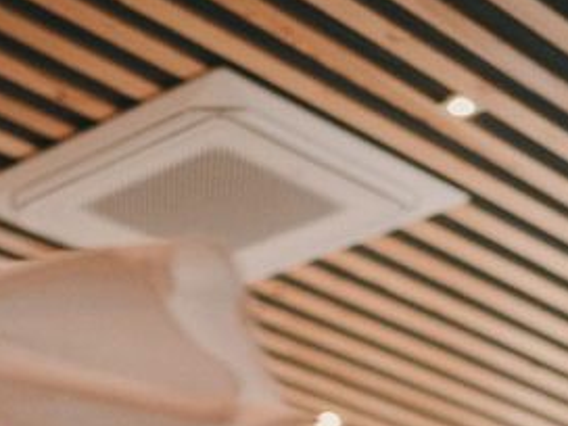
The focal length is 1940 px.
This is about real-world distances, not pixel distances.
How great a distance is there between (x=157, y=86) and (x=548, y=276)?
1690mm

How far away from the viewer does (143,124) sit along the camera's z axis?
4597mm

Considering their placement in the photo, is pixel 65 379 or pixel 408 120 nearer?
pixel 65 379

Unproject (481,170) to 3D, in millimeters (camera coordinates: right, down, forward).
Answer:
(516, -112, 5071)

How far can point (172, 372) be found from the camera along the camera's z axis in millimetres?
1555

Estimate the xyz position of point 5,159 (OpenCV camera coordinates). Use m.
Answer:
(-0.70, -0.13, 4.93)

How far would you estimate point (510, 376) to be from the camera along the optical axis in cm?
650

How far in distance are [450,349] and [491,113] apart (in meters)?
1.66

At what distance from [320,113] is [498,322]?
1.56 meters

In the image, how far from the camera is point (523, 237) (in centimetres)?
546

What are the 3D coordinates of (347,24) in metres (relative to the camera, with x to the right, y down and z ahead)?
(0.14, -0.42, 4.32)

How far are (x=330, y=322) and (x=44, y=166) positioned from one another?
1.50 metres

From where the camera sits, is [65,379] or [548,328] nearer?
[65,379]

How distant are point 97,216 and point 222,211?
12.9 inches

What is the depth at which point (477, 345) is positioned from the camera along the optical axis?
622 centimetres

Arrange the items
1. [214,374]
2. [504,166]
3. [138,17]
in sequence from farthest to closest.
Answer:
1. [504,166]
2. [138,17]
3. [214,374]

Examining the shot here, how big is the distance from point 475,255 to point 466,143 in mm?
719

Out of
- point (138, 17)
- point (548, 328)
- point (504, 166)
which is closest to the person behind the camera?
point (138, 17)

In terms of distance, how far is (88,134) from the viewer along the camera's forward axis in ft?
15.3

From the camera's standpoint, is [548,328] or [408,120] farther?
[548,328]

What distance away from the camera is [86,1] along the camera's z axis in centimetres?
418

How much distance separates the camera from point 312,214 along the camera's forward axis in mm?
5015

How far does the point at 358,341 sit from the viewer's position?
620 cm
